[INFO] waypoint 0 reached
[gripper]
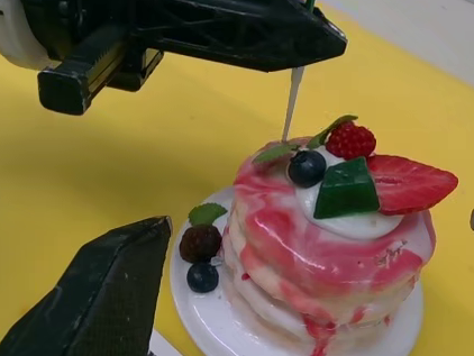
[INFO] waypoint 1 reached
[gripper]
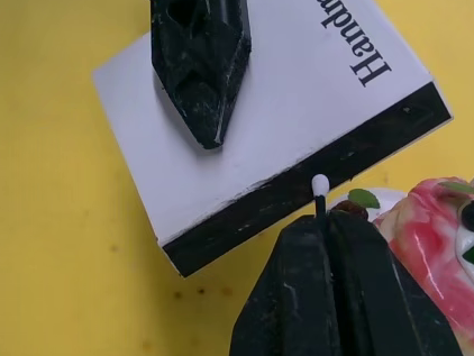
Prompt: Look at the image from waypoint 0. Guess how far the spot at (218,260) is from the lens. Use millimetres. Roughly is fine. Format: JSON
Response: {"value_mm": 198}

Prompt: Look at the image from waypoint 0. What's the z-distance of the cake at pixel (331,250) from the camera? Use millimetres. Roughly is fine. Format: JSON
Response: {"value_mm": 151}

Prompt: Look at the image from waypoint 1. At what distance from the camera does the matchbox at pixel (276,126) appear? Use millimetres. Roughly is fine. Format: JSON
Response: {"value_mm": 117}

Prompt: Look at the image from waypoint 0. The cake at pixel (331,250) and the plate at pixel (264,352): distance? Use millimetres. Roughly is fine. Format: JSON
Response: {"value_mm": 58}

